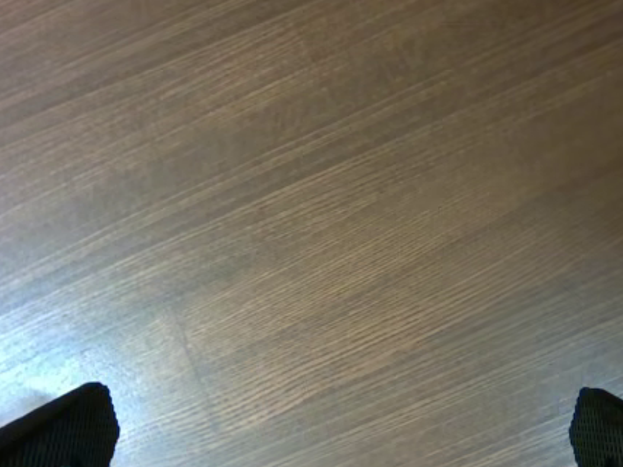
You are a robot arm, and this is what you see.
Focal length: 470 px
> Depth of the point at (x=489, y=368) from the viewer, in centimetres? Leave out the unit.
30.9
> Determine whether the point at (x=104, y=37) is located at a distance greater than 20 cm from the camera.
Yep
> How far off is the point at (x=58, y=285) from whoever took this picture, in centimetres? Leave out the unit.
35.1
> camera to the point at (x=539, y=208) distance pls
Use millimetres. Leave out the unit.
312
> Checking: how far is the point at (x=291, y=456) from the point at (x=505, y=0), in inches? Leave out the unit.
13.8
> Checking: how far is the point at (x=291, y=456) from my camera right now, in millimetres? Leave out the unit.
322
